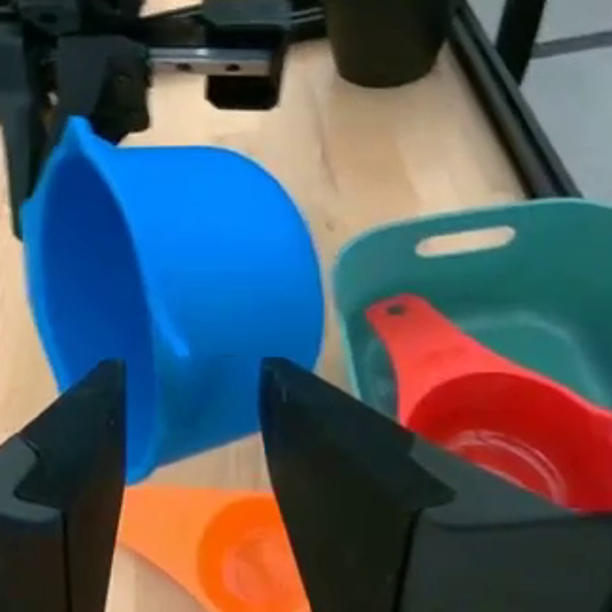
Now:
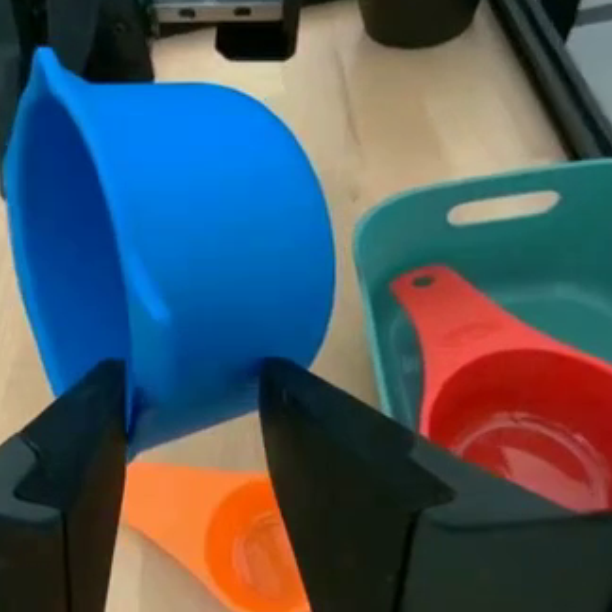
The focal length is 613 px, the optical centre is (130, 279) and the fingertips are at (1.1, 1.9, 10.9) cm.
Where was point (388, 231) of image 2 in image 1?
[363, 262]
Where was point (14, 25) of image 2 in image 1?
[24, 75]
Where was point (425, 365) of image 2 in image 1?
[399, 387]
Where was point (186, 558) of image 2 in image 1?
[178, 573]
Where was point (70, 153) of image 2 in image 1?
[92, 207]
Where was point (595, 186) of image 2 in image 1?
[549, 222]
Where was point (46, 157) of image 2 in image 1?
[70, 208]
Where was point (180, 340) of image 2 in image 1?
[196, 371]
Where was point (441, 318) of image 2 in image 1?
[412, 343]
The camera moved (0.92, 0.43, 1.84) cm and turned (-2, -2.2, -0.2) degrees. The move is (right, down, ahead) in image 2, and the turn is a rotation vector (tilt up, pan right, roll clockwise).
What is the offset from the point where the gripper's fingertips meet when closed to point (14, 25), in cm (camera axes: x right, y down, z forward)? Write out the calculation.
Same point in image 1: (24, 75)
Lens distortion: small
Corrected for the turn = (24, 75) rotated by (2, 2.2, 0.2) degrees = (48, 52)
Disparity in x = 48 - 14 = 34 px
Pixels from centre = 48 - 130 = -82 px
Depth = (focal length * move right - pixels from centre * move ahead) / disparity = (613 * 0.92 - (-82) * 1.84) / 34 = (563.96 - (-150.88)) / 34 = 714.84 / 34 = 21.0 cm
Right of the camera = (x - centre x) * depth / focal length = (14 - 130) * 21.0 / 613 = -4.0 cm
Down from the camera = (y - centre y) * depth / focal length = (25 - 279) * 21.0 / 613 = -8.7 cm
Offset = (right, down, depth) - fingertips = (-4.0, -8.7, 21.0) - (1.1, 1.9, 10.9) = (-5.1, -10.6, 10.1) cm
Would the fingertips close on that exact spot? no
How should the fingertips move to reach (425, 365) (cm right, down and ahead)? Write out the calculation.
Same point in image 1: (399, 387)
Lens distortion: small
Corrected for the turn = (399, 387) rotated by (2, 2.2, 0.2) degrees = (426, 368)
Disparity in y = 368 - 365 = 3 px, too small to triangulate
Depth by eye ≈ 26.0 cm
Right of the camera = (x - centre x) * depth / focal length = (425 - 130) * 26.0 / 613 = 12.5 cm
Down from the camera = (y - centre y) * depth / focal length = (365 - 279) * 26.0 / 613 = 3.6 cm
Offset = (right, down, depth) - fingertips = (12.5, 3.6, 26.0) - (1.1, 1.9, 10.9) = (11.4, 1.7, 15.1) cm
Would the fingertips close on that exact spot? no
